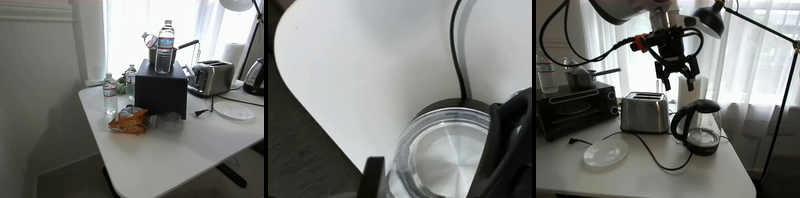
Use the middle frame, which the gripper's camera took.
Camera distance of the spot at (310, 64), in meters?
It's about 0.485 meters away.
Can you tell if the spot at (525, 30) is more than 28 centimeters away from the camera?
Yes.
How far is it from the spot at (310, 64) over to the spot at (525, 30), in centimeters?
approx 26.2 centimeters
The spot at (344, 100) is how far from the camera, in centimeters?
Approximately 49.4 centimeters.
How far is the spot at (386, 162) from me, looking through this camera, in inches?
Roughly 20.4 inches.
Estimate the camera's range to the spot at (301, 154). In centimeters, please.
The spot at (301, 154) sits about 98.0 centimeters away.
